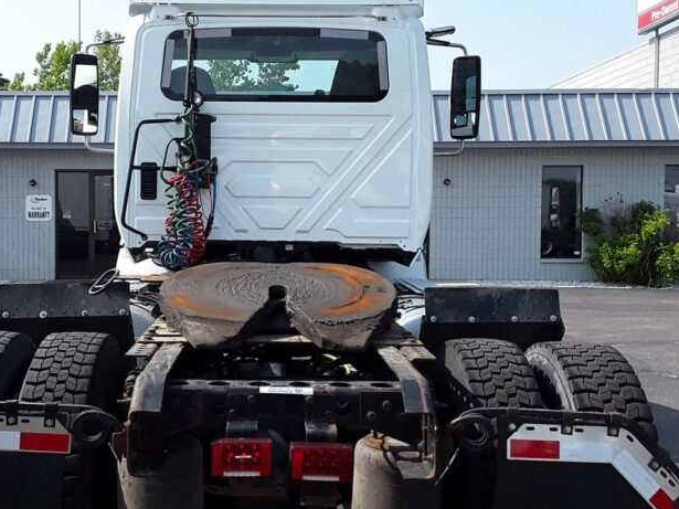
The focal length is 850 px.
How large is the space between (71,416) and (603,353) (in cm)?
194

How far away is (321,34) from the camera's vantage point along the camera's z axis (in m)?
4.73

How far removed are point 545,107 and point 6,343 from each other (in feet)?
52.1

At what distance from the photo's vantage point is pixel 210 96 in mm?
4550

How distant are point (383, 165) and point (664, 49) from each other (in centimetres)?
2171

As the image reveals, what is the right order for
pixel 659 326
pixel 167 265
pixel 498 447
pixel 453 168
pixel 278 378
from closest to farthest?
pixel 498 447 → pixel 278 378 → pixel 167 265 → pixel 659 326 → pixel 453 168

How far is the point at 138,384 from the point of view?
103 inches

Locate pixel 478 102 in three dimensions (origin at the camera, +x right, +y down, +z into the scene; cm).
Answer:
(82, -91, 521)

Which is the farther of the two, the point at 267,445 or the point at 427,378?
the point at 427,378

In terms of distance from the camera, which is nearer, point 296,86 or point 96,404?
point 96,404

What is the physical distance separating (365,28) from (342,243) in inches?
47.9

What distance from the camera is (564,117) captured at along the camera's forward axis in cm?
1752

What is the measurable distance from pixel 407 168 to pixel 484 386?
6.09 ft

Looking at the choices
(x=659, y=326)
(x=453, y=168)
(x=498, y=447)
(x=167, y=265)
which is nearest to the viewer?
(x=498, y=447)

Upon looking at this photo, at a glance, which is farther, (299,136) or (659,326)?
(659,326)

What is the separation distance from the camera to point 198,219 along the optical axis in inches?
170

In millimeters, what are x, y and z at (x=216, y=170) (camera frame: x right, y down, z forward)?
(-640, -438, 4411)

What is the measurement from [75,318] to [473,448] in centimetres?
193

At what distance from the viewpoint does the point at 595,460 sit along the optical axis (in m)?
2.60

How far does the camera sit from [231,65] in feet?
15.4

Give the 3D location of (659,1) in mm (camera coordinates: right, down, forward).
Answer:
(8387, -6670, 23572)

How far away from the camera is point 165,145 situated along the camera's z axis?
14.7 ft

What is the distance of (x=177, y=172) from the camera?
4.37 metres
